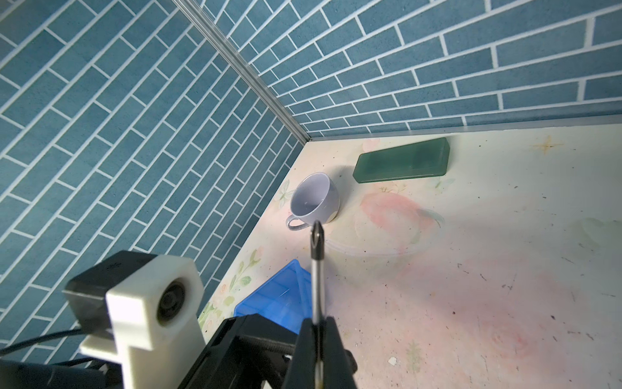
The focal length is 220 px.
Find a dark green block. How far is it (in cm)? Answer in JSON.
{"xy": [418, 159], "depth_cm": 44.1}
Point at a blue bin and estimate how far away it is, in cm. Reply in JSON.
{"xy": [279, 300], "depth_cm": 50.3}
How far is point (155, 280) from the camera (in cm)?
8.9
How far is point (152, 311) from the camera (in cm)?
8.4
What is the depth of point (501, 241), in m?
0.306
